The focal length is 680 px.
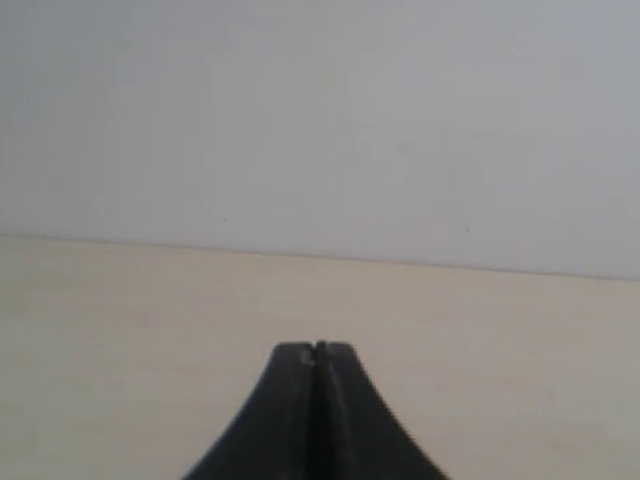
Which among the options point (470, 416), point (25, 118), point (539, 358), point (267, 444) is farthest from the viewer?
point (25, 118)

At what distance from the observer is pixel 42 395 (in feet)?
1.518

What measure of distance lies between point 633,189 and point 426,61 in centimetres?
25.4

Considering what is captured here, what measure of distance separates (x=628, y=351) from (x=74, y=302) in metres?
0.473

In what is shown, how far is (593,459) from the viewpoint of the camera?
463mm

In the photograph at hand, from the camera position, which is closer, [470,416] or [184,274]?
[470,416]

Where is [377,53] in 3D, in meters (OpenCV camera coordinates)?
(0.053, -0.171, 0.624)

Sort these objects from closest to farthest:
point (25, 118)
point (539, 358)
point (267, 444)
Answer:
1. point (267, 444)
2. point (539, 358)
3. point (25, 118)

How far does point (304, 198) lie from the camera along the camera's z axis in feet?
2.241

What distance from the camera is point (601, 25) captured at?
0.623 meters

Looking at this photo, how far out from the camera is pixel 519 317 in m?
0.634

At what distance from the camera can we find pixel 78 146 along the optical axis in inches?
25.56

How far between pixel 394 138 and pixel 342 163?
55 mm

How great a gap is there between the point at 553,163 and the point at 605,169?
2.13 inches

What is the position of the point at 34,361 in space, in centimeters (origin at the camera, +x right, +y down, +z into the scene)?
(-20.5, 8.7, 49.8)

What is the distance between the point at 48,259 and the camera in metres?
0.644

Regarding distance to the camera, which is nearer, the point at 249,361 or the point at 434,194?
the point at 249,361

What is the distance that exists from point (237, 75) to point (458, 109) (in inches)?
8.33

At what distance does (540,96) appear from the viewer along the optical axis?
0.649 m

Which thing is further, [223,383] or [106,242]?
[106,242]

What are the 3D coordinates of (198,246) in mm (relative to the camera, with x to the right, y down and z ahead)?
(-125, 7, 701)

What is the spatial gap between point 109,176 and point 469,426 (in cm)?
40.5

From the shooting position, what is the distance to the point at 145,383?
1.593 ft
